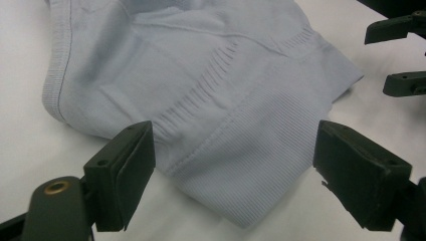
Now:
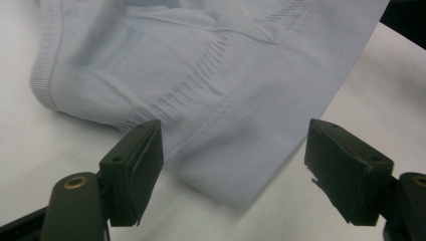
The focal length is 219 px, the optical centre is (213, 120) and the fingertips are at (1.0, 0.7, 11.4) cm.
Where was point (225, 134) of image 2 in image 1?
[230, 150]
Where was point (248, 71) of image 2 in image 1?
[256, 82]
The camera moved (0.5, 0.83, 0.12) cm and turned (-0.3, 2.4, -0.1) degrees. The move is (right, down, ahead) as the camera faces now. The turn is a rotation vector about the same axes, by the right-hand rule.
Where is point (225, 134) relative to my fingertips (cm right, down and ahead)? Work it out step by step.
Match in image 1: (230, 150)
Lens distortion: small
With the camera's turn undone = (230, 150) rotated by (0.3, -2.4, 0.1) degrees = (221, 149)
Shift in y = 149 - 134 = 15 px
Pixels from centre = 149 - 120 = 29 px
Depth = (focal length * move down - pixels from centre * move ahead) / shift = (219 * 0.83 - 29 * 0.12) / 15 = (181.77 - 3.48) / 15 = 178.29 / 15 = 11.9 cm
Right of the camera = (x - centre x) * depth / focal length = (225 - 213) * 11.9 / 219 = 0.7 cm
Down from the camera = (y - centre y) * depth / focal length = (134 - 120) * 11.9 / 219 = 0.8 cm
Offset = (right, down, depth) - fingertips = (0.7, 0.8, 11.9) - (1.0, 0.7, 11.4) = (-0.3, 0.1, 0.5) cm
Between the fingers? maybe
